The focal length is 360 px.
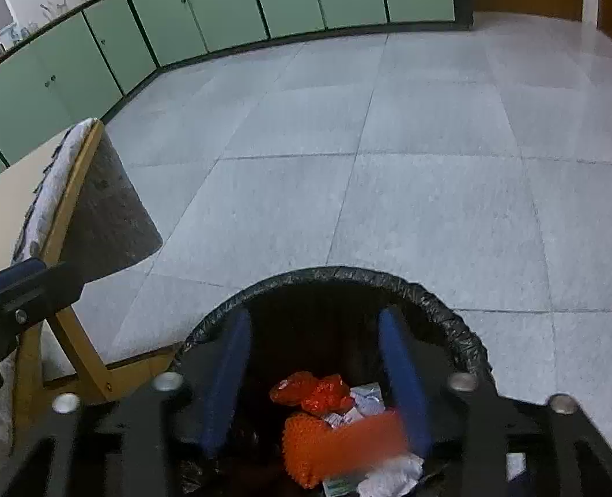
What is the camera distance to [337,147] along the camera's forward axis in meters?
1.049

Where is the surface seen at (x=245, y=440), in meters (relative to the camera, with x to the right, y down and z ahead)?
(-0.078, 0.245, 0.399)

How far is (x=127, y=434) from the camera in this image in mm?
61

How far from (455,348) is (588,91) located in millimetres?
1352

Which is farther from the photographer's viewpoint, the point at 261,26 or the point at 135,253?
the point at 261,26

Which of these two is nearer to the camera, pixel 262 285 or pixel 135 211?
pixel 262 285

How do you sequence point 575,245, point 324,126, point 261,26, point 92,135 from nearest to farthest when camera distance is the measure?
1. point 92,135
2. point 575,245
3. point 324,126
4. point 261,26

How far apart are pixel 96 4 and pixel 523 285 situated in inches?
99.94

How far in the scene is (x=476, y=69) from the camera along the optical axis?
46.57 inches

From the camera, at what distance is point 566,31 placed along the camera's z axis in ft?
4.411

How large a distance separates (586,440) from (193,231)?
99.8 centimetres

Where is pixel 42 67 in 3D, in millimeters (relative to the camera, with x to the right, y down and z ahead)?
(-1437, -943, 1315)

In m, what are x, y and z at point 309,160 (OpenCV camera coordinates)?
(0.011, -0.263, 1.037)

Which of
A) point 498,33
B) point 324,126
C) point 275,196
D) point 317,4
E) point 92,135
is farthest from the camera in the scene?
point 317,4

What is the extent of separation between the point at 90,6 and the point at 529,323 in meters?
2.559

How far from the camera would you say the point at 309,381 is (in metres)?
0.478

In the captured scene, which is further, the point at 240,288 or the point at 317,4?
the point at 317,4

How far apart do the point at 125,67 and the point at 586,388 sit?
2653 mm

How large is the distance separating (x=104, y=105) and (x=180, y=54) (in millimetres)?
655

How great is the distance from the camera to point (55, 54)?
1.369 m

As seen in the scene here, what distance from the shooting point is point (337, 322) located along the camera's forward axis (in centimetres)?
44.1

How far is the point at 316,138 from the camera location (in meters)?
1.107

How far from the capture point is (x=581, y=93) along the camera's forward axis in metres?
0.950
